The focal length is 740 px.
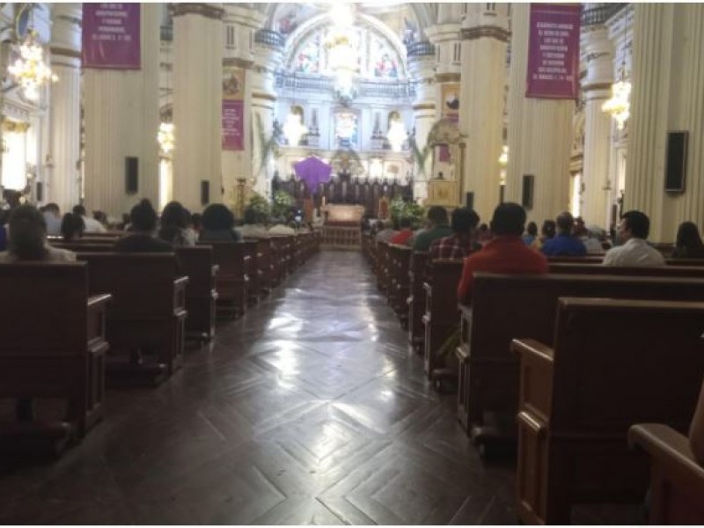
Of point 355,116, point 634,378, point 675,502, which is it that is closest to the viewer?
point 675,502

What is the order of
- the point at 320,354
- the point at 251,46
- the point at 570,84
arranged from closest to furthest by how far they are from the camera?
the point at 320,354, the point at 570,84, the point at 251,46

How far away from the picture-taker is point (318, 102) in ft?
141

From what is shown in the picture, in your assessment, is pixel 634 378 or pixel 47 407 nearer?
pixel 634 378

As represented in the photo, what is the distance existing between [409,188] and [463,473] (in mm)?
35233

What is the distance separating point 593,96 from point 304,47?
2311 cm

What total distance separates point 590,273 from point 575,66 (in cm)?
809

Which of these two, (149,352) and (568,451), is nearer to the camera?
(568,451)

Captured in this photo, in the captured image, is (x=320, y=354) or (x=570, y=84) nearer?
(x=320, y=354)

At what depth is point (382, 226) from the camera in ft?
66.0

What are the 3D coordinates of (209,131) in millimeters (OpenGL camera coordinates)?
(-3041, 2834, -15805)

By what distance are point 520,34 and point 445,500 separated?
1300 cm

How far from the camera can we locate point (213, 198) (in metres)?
15.8

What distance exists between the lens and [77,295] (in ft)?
13.4

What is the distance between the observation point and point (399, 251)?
945 cm

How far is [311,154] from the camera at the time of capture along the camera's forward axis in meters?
42.2

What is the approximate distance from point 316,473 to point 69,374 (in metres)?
1.55

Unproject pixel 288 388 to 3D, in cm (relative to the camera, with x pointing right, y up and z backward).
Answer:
(-47, -92, -546)

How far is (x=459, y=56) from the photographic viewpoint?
79.6ft

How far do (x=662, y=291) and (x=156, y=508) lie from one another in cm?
282

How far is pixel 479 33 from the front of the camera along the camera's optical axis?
18.7 m

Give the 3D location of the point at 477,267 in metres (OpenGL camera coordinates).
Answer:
(0.75, -0.02, -4.42)

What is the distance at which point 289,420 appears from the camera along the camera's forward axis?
4.62 metres
